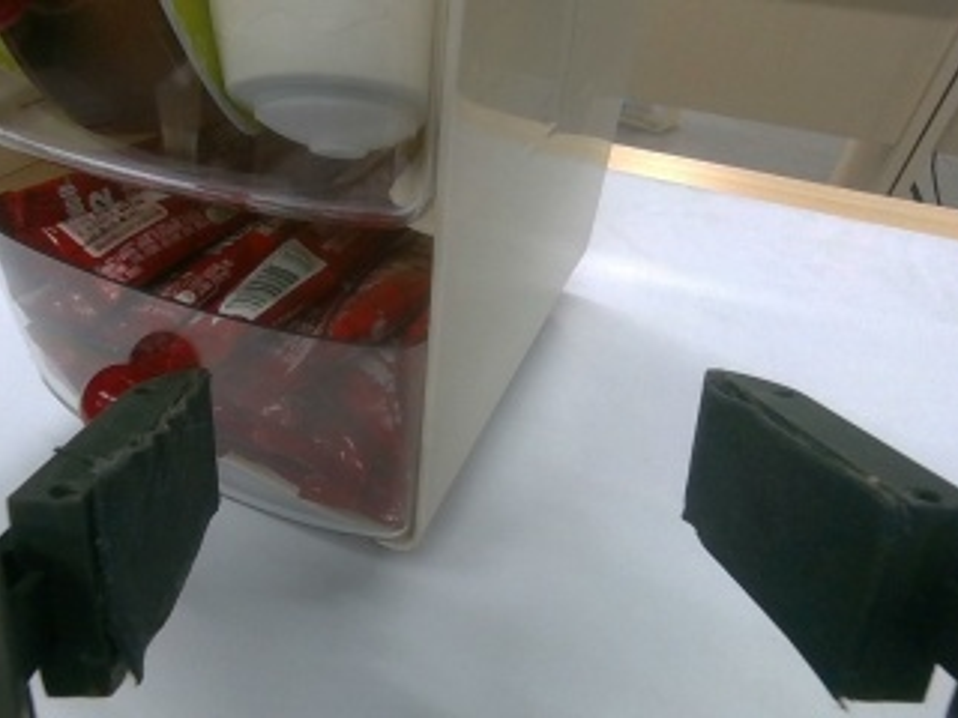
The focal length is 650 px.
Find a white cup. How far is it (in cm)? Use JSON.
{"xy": [324, 58], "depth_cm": 9.0}
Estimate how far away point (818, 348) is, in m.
0.25
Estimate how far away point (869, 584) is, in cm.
6.7
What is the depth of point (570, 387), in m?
0.23
